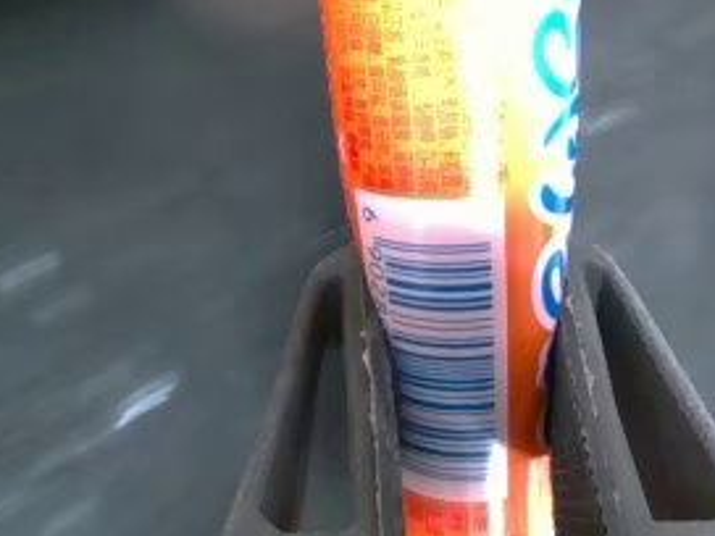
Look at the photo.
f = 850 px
1. What depth does the camera see the sausage @ (445, 38) at? Roughly is fine. Don't use digits.
eight centimetres
2. How far away does the spot at (206, 56) sit from the point where this was shot? Roughly is fine. Don't use digits.
eighteen centimetres
3. Depth estimate for the spot at (124, 403), please. Roughly is fine. Don't use digits.
eighteen centimetres
4. For this image, is the camera closer to the spot at (705, 277) or not, when compared with the spot at (3, 303)? (yes/no)
no
5. does the spot at (545, 61) sit further than 10 centimetres away from the lens
(yes/no)
no
